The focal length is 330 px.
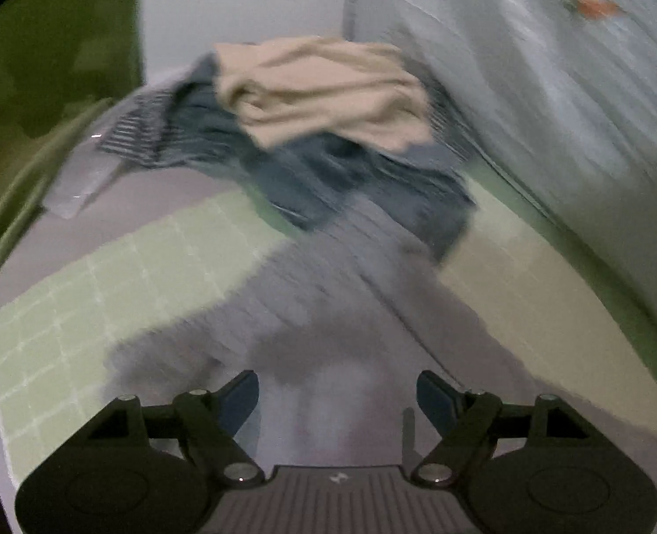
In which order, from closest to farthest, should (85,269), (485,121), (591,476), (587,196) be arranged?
(591,476), (85,269), (587,196), (485,121)

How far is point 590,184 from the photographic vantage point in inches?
10.85

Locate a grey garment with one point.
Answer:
(338, 286)

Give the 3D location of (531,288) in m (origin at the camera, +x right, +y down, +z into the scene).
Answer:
(0.212, 0.018, 0.298)

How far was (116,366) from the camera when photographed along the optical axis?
0.630 feet

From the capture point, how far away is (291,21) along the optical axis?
1.544ft

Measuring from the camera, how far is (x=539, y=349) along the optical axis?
247mm

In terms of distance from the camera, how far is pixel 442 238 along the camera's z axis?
0.997 feet

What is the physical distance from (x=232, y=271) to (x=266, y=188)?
0.09 meters

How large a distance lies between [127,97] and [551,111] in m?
0.56

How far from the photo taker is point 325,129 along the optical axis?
0.961ft

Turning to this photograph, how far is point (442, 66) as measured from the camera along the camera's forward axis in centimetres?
40.1

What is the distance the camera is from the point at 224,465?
2.29 inches

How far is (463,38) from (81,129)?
529 millimetres

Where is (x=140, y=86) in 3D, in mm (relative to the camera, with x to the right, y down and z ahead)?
(-308, -305, 419)

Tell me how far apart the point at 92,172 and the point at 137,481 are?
407 mm

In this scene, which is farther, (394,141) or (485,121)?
(485,121)

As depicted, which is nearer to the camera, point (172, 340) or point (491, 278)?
point (172, 340)
